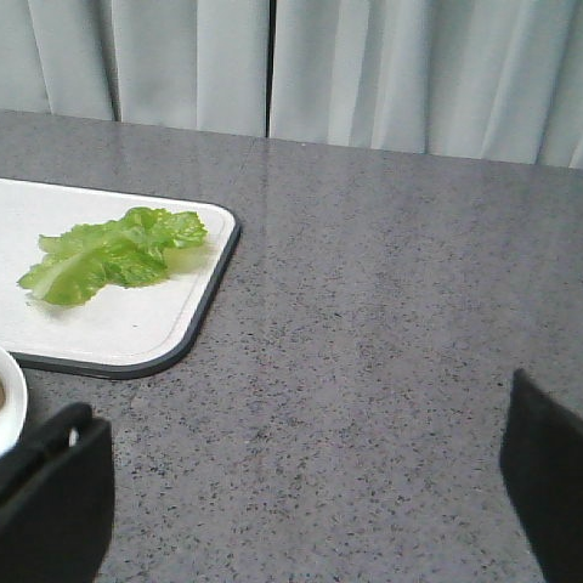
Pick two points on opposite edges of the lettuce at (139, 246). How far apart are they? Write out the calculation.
Actual span: about 14.8 cm
Edges: (18, 283), (205, 227)
Span in pixels = sqrt((205 - 18)^2 + (283 - 227)^2) = 195 px
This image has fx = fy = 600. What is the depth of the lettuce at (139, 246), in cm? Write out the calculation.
Distance from the camera = focal length * actual span / span in pixels = 600 * 14.8 / 195 = 45.5 cm
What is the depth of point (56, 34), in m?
0.723
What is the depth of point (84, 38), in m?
0.725
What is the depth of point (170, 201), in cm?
59.3
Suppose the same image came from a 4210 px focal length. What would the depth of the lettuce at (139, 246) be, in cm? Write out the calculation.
Distance from the camera = focal length * actual span / span in pixels = 4210 * 14.8 / 195 = 319.5 cm
